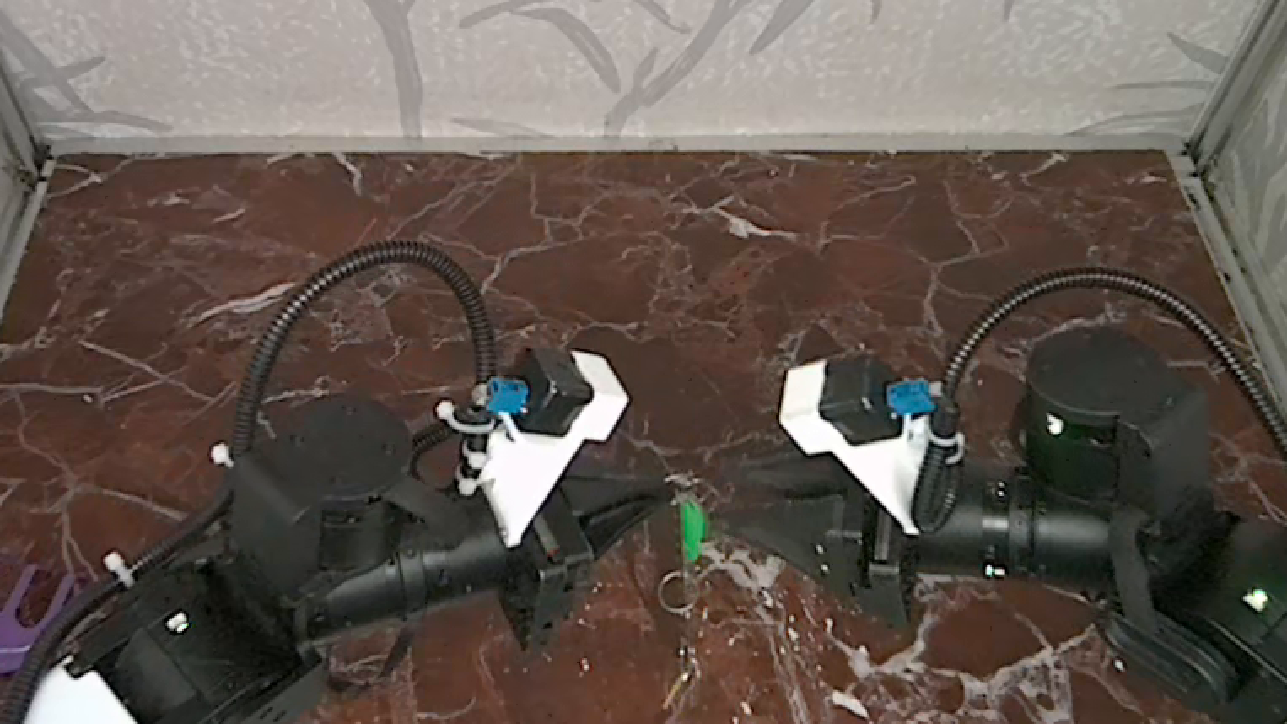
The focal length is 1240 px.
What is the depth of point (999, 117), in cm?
127.3
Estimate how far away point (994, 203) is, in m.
1.203
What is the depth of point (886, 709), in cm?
88.8
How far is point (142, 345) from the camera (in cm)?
108.9
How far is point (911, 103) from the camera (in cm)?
125.6
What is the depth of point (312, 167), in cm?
122.7
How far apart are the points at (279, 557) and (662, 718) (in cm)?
46.6
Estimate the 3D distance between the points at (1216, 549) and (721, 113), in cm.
78.2
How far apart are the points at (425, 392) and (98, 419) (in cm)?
27.4
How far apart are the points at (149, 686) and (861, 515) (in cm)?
32.4
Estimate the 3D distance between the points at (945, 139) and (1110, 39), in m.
0.179
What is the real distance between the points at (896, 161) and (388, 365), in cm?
54.8
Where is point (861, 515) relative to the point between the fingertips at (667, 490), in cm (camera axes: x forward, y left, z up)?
-6.6, -8.6, 0.0
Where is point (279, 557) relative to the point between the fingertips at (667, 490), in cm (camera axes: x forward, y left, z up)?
-14.7, 17.0, 0.0
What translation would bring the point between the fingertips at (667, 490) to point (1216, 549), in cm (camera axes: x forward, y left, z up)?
-11.9, -22.6, -0.3
